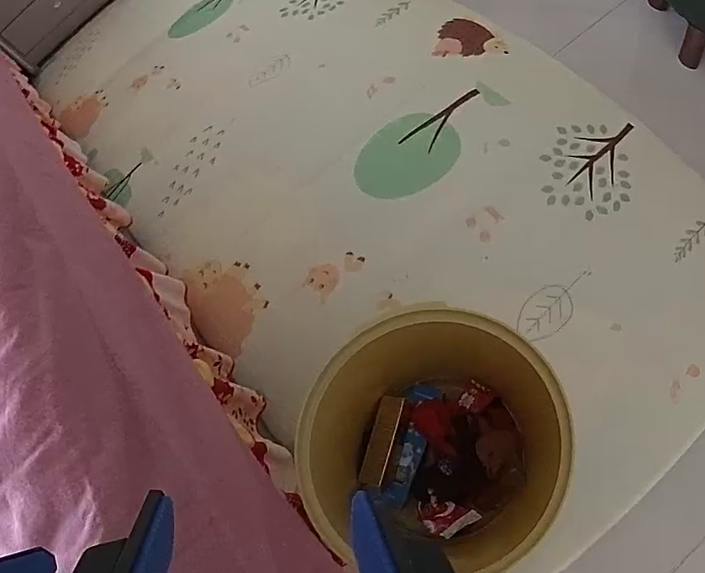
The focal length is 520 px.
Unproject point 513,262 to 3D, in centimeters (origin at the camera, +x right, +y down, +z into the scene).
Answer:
(26.0, -4.4, 80.3)

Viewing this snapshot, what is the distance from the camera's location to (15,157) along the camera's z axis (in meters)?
0.575

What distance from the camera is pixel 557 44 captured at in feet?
3.118

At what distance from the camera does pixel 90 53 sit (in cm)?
129.7

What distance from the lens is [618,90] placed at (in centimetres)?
88.5

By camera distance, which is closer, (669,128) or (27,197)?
(27,197)

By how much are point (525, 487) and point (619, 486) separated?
18.3 cm

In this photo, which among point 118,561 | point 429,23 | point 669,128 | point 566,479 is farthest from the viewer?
point 429,23

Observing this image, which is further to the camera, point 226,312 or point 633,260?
point 226,312

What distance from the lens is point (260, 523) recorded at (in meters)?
0.395

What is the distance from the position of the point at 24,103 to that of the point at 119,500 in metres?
0.864

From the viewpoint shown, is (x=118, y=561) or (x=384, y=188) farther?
(x=384, y=188)

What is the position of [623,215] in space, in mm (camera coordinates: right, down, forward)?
(461, -135, 787)

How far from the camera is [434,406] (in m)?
0.697

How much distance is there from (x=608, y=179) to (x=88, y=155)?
1116mm

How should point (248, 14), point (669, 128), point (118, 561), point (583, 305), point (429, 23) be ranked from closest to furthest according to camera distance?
point (118, 561)
point (583, 305)
point (669, 128)
point (429, 23)
point (248, 14)

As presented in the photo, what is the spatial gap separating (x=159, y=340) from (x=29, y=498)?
245 mm

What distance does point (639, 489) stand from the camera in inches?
25.27

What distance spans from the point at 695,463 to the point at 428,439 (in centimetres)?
43.8

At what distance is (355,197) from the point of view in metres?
0.903

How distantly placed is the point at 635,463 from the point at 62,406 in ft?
2.433

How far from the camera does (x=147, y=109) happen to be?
3.669 ft

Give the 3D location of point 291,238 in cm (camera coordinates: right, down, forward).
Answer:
(-10.4, -8.5, 90.2)
